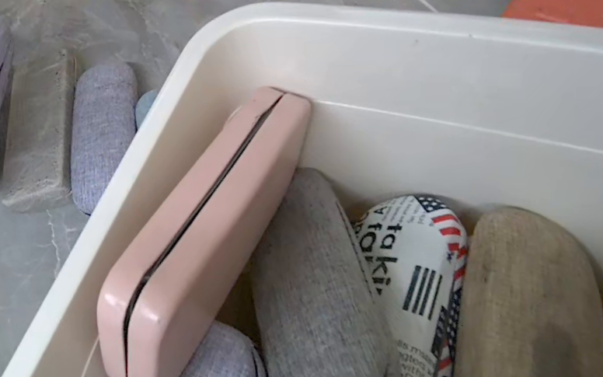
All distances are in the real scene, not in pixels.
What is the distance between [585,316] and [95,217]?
22.8 centimetres

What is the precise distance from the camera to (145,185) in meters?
0.239

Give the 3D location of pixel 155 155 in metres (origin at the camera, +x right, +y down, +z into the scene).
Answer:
(-0.068, -0.014, 0.241)

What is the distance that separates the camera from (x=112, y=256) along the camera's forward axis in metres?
0.222

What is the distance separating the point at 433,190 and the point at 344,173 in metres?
0.047

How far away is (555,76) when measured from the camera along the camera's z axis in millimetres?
262

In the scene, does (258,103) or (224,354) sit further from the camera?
(258,103)

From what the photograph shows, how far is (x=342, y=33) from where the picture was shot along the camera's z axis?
27.1 centimetres

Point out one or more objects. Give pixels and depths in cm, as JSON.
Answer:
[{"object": "pink case", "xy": [196, 243], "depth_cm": 21.6}]

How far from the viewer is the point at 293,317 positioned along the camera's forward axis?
0.268 m

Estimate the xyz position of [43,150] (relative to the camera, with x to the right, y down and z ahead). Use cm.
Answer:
(-22.5, -3.0, 42.3)

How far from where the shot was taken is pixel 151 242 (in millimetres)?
212

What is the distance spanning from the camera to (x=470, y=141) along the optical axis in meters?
0.301

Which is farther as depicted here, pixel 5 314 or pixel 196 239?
pixel 5 314

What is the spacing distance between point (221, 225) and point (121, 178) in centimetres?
5.1

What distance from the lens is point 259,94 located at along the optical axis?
0.297 metres

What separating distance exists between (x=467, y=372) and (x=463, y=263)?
5.4 centimetres
